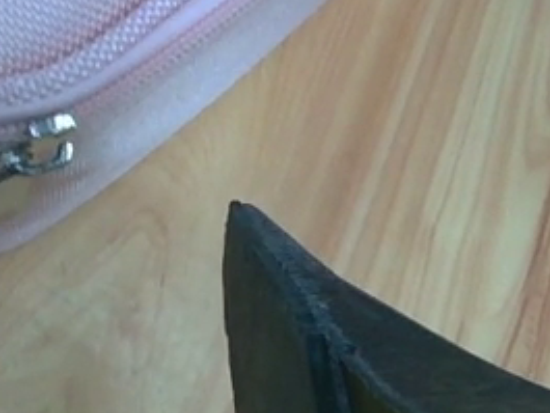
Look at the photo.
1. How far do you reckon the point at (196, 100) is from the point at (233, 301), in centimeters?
9.3cm
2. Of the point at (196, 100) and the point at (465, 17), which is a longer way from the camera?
The point at (465, 17)
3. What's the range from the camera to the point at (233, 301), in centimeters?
14.1cm
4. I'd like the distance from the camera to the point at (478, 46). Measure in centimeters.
27.8cm
